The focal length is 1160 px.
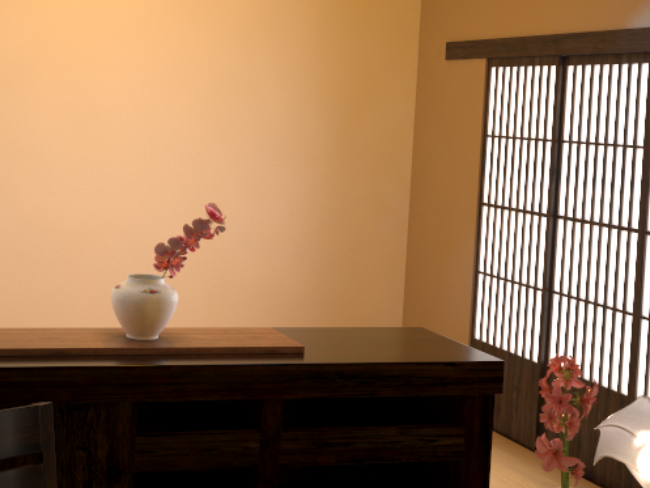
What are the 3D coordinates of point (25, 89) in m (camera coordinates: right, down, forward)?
(-1.67, -0.86, 6.31)

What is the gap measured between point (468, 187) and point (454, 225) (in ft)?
0.88

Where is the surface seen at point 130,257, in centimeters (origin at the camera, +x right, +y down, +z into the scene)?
(-113, 8, 668)

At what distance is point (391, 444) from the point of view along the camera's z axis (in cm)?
332

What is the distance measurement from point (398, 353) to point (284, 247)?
3.71 metres

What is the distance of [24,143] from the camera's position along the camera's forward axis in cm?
635

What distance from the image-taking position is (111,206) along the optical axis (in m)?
6.60

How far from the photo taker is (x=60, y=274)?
6.53 m

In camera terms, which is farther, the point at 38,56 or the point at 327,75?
the point at 327,75

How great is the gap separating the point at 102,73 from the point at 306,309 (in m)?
1.91

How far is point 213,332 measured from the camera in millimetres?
3377

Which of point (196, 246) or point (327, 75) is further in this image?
point (327, 75)

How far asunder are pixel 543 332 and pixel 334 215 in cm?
161

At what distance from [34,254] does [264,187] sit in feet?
4.69

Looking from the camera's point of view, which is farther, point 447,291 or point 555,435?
point 447,291

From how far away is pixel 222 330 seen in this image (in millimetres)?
3427

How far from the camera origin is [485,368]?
3.39 meters

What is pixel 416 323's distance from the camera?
7269 millimetres

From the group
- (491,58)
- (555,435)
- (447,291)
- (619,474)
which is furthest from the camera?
(447,291)

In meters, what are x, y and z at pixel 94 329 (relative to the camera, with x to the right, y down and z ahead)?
(-0.66, 0.24, 3.30)

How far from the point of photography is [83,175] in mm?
6505

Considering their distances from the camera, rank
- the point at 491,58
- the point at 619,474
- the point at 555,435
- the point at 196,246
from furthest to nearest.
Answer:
the point at 491,58, the point at 555,435, the point at 619,474, the point at 196,246

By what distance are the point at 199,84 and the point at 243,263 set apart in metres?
1.11
